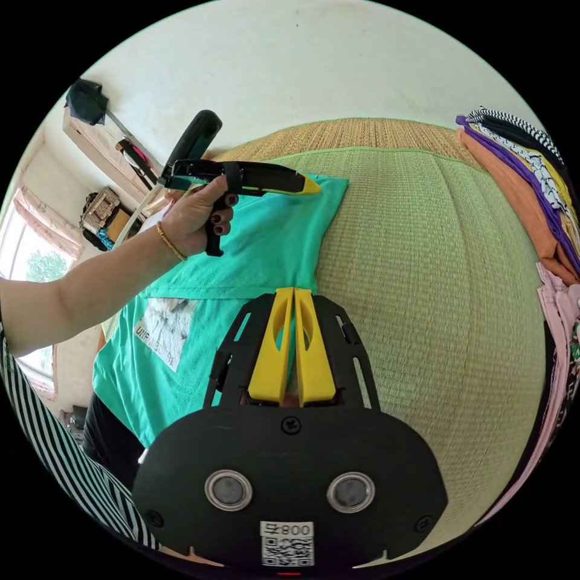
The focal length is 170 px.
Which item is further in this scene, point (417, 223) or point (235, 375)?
point (417, 223)

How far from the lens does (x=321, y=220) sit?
250 mm

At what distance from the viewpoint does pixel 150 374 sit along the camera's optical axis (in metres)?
0.263

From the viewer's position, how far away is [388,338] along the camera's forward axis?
0.548 feet

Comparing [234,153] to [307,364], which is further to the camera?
[234,153]

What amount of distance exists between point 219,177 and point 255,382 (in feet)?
0.698

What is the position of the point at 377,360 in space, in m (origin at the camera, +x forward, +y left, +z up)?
(0.163, -0.091, -0.071)

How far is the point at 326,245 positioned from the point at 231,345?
0.693ft

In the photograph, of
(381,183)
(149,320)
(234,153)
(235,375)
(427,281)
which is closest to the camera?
(235,375)

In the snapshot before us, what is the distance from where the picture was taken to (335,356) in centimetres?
7.3

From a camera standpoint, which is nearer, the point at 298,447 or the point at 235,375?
the point at 298,447

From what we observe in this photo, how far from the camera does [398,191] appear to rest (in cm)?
23.6

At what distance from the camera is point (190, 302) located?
0.301 meters

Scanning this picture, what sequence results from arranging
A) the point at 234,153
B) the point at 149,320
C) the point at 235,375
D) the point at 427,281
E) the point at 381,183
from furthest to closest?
the point at 234,153 → the point at 149,320 → the point at 381,183 → the point at 427,281 → the point at 235,375

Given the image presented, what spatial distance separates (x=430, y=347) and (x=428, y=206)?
0.221 metres

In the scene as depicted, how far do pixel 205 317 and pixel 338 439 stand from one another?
28.2 centimetres

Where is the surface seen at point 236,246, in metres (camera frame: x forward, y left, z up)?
(0.308, 0.108, 0.091)

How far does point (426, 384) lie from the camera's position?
0.130m

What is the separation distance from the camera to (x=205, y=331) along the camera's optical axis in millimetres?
256

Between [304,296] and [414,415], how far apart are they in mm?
171

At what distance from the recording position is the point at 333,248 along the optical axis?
0.240m

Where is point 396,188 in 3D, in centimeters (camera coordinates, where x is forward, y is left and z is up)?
(24.0, -18.8, 19.1)

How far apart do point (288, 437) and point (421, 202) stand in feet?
1.112
